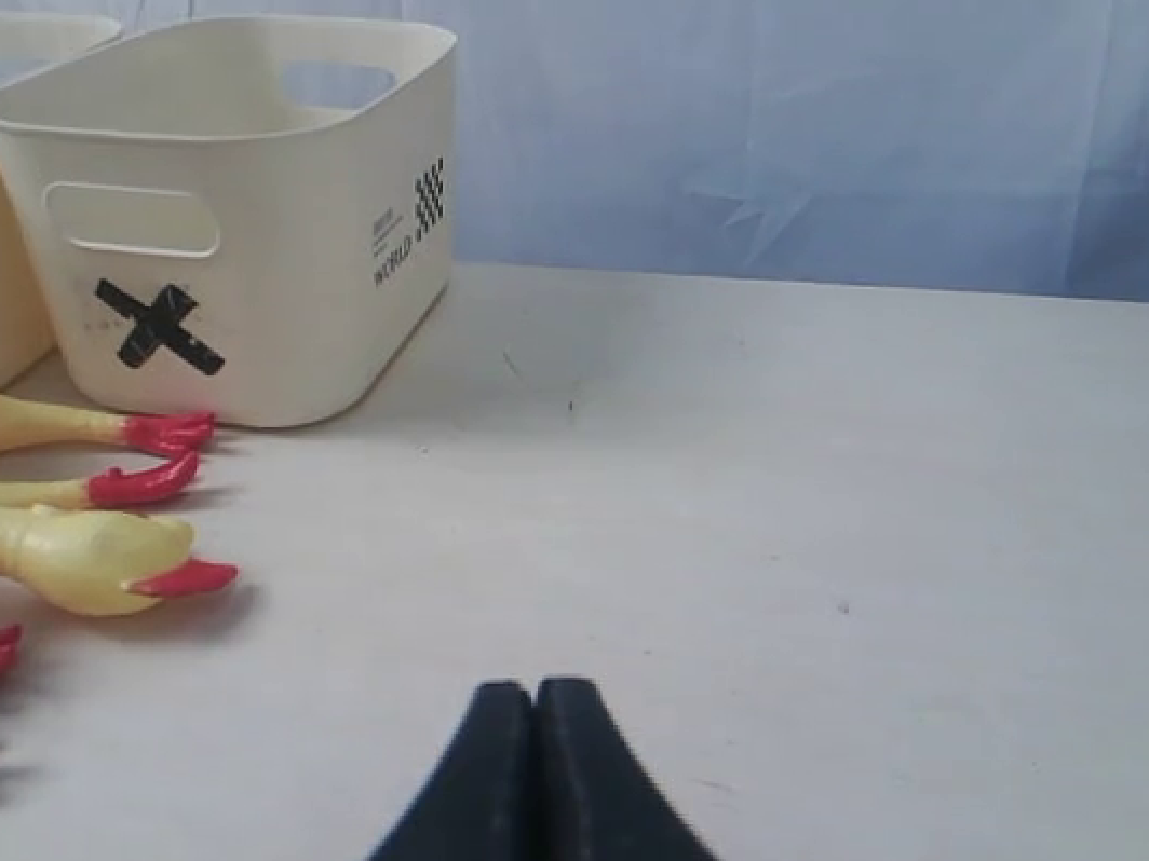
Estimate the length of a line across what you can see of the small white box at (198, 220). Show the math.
Actual span ≈ 23.2 cm
Endpoints: (21, 218), (453, 223)
Apparent span = √((453 − 21)² + (223 − 218)²) = 432 px
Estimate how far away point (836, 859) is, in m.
0.311
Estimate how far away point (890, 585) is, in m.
0.412
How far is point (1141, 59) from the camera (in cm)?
65.1
